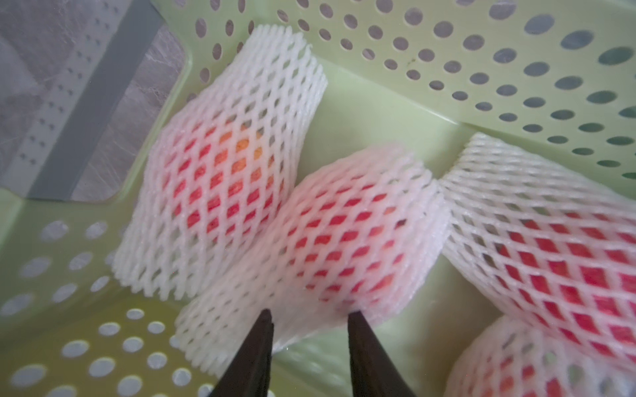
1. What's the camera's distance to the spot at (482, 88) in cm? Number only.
12.1
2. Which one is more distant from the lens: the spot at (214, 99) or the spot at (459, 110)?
spot at (459, 110)
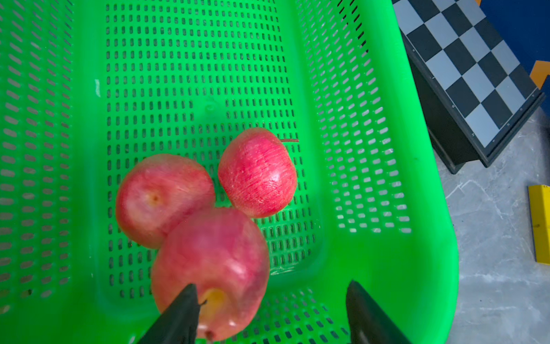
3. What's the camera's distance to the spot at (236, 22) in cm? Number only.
23.6
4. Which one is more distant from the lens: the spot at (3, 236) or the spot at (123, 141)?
spot at (123, 141)
